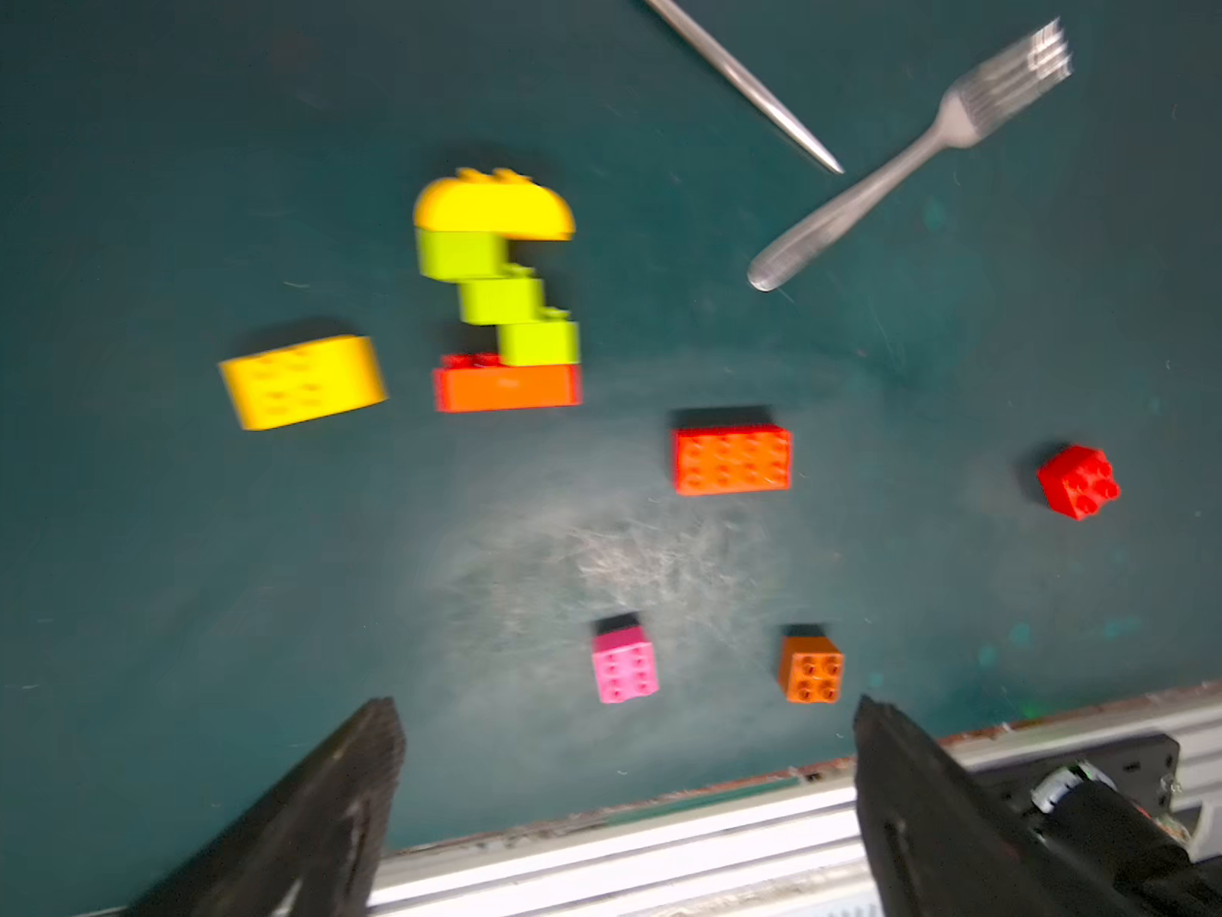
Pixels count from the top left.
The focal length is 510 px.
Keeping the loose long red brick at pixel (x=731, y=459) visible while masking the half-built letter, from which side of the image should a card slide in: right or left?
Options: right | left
left
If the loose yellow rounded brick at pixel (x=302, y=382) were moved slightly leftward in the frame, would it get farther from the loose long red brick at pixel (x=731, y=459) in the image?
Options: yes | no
yes
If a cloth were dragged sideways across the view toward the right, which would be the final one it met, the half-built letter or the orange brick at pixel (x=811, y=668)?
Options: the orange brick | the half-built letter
the orange brick
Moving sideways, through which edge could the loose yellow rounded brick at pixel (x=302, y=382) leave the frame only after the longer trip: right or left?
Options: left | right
right
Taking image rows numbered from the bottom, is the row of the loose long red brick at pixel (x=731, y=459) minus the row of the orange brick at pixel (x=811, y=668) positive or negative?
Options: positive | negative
positive
